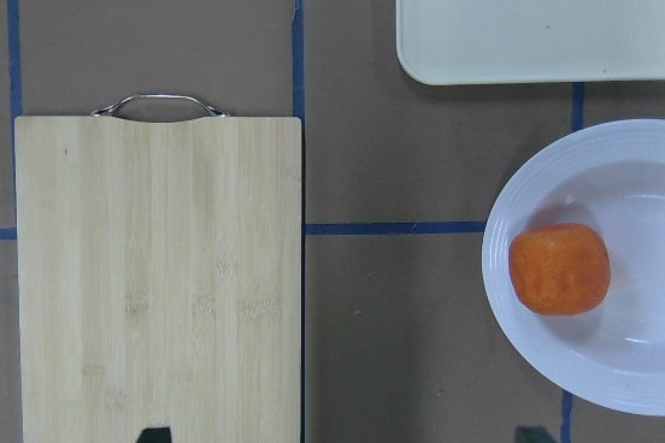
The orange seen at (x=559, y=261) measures 83 mm across.
